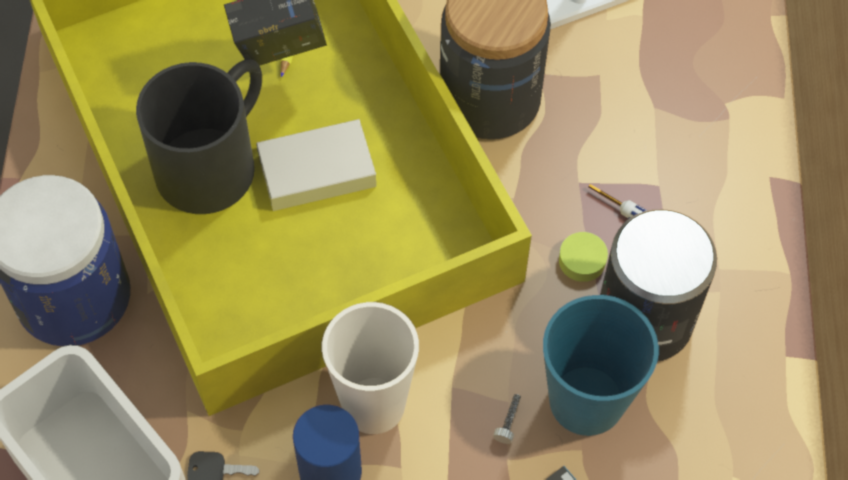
**Question:** distance from the point at (397,339) to the point at (27,214)?
A. 27.3 cm B. 49.9 cm C. 91.4 cm
**Answer:** A

**Question:** Give the 3D distance separating the cap @ (583,256) and the cylinder @ (327,444).
A. 246.8 cm B. 117.1 cm C. 55.5 cm D. 26.4 cm
**Answer:** D

**Question:** Checking: how far is the key @ (214,467) from my camera right now?
A. 112.8 cm B. 62.1 cm
**Answer:** A

